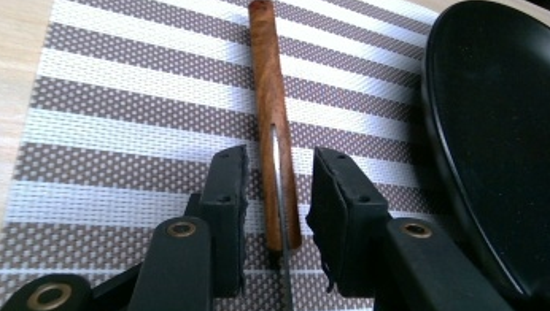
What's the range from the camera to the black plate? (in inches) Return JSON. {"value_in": 7.6}
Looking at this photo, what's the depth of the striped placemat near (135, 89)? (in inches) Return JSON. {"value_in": 4.4}
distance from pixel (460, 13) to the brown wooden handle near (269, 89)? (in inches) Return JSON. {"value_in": 5.4}
